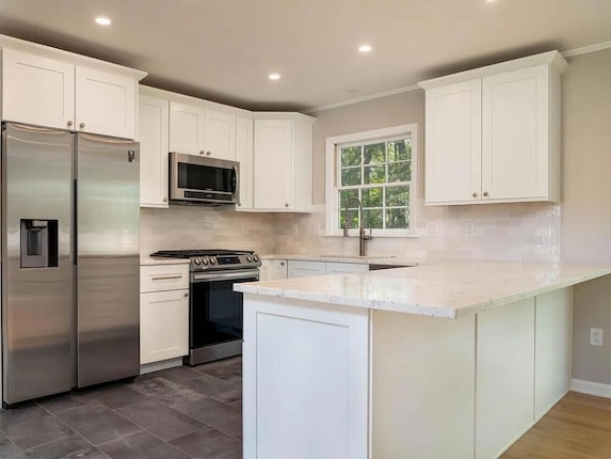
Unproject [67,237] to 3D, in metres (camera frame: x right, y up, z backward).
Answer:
(-1.58, -0.05, -3.09)

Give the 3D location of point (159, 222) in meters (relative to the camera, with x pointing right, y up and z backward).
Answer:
(-1.37, 0.06, -4.39)

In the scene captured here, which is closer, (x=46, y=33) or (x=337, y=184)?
(x=46, y=33)

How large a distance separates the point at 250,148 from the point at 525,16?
107 inches

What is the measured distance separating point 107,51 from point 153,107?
25.3 inches

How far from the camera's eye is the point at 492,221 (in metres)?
3.84

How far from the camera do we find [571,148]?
350 cm

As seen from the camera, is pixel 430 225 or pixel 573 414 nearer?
pixel 573 414

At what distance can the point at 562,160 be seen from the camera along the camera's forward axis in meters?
3.52

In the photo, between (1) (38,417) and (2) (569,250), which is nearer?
(1) (38,417)

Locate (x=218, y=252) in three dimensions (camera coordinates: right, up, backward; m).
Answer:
(-0.83, -0.22, -4.47)

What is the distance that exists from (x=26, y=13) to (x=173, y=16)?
88cm

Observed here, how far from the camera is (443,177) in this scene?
3777 millimetres

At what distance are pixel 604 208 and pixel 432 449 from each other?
7.89 feet

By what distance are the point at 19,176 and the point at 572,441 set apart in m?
3.56

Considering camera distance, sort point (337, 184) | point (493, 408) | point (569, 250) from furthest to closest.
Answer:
point (337, 184), point (569, 250), point (493, 408)

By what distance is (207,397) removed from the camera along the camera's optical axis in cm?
315

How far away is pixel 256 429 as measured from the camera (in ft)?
6.37

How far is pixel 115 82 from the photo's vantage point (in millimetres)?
3404

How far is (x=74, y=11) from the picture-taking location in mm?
2775

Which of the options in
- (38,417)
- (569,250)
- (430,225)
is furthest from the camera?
(430,225)

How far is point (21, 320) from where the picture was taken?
2.91m

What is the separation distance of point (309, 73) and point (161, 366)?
2.71 m
